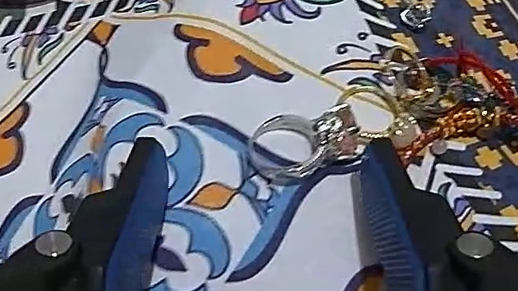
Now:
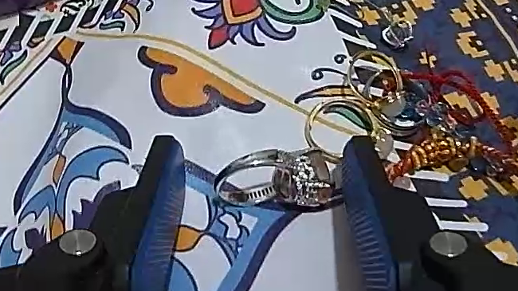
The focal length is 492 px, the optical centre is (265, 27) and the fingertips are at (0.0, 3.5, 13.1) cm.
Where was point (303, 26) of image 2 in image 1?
[328, 6]
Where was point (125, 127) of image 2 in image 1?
[162, 96]
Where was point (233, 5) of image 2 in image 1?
out of view
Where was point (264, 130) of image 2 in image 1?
[292, 96]
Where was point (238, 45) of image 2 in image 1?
[268, 22]
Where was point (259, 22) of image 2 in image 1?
[287, 2]
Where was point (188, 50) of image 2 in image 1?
[221, 26]
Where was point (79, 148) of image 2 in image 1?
[118, 118]
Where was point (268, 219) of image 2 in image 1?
[296, 182]
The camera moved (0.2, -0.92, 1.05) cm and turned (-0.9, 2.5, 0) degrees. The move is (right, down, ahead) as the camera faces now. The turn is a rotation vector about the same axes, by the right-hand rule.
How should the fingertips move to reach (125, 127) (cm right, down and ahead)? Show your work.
Same point in image 1: (162, 96)
Lens distortion: small
Without the rotation = (162, 96) rotated by (0.9, -2.5, 0) degrees = (140, 89)
Disparity in y = 89 - 127 = -38 px
Pixels from centre = 89 - 27 = 62 px
Depth = (focal length * move down - pixels from centre * move ahead) / disparity = (492 * (-0.92) - 62 * 1.05) / (-38) = (-452.64 - 65.1) / (-38) = -517.74 / (-38) = 13.6 cm
Right of the camera: about -4.1 cm
Down from the camera: about 2.9 cm
Offset = (right, down, depth) - fingertips = (-4.1, 2.9, 13.6) - (0.0, 3.5, 13.1) = (-4.1, -0.6, 0.5) cm
Would the fingertips close on that exact spot? maybe
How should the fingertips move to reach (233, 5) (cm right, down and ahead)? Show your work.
Same point in image 1: out of view, so can't triangulate
Depth by eye: about 16.3 cm
Right of the camera = (x - centre x) * depth / focal length = (233 - 265) * 16.3 / 492 = -1.1 cm
Down from the camera = (y - centre y) * depth / focal length = (5 - 27) * 16.3 / 492 = -0.7 cm
Offset = (right, down, depth) - fingertips = (-1.1, -0.7, 16.3) - (0.0, 3.5, 13.1) = (-1.1, -4.2, 3.2) cm
Would the fingertips close on that exact spot? no
